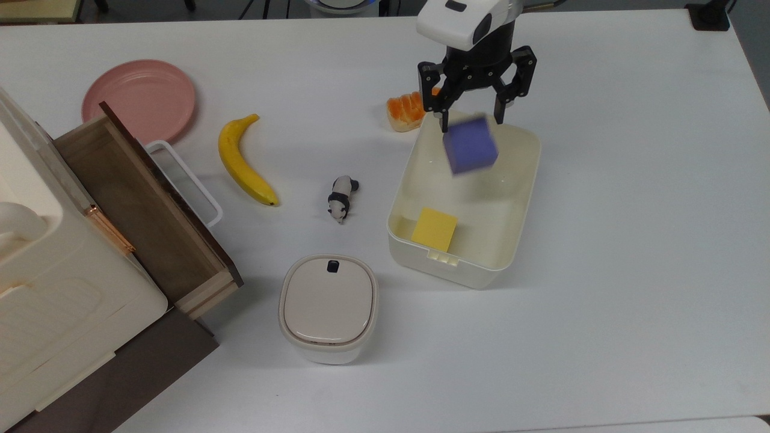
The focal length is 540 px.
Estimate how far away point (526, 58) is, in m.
0.644
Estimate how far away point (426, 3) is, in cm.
54.4
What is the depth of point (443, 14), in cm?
53.2
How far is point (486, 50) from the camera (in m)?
0.592
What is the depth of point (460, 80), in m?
0.648
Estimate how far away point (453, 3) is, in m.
0.534
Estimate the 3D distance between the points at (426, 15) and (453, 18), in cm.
2.9
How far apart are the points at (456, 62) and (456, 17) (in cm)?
10.5
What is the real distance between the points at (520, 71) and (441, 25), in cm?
17.4
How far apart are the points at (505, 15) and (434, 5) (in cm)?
7.4
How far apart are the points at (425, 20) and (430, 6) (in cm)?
1.5
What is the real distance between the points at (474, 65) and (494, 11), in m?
0.081
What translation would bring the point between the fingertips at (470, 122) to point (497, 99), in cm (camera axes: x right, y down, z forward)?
3.1, -2.6, -2.1
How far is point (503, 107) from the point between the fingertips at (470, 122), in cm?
4.9
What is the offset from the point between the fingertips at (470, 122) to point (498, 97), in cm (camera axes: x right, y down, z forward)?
3.2, -2.9, -2.5
